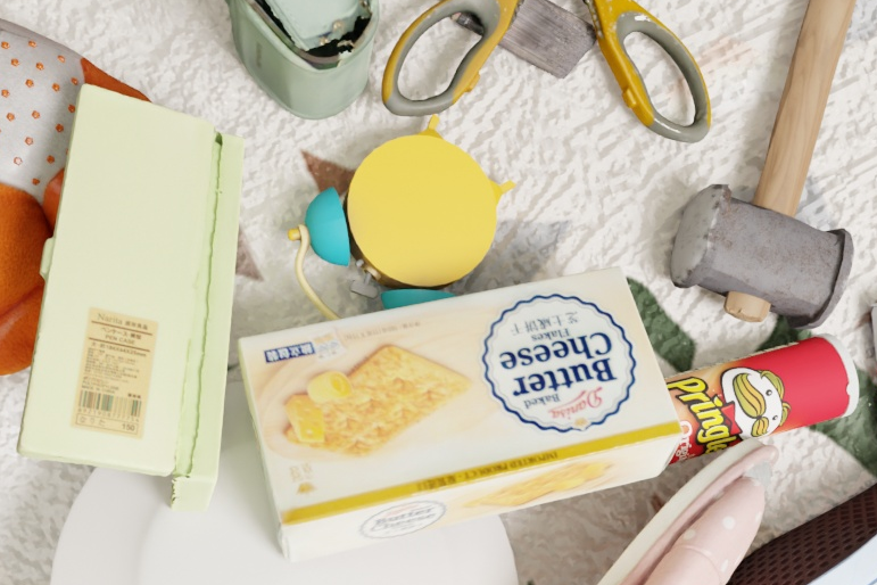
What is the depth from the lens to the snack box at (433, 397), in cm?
54.0
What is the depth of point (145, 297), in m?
0.47
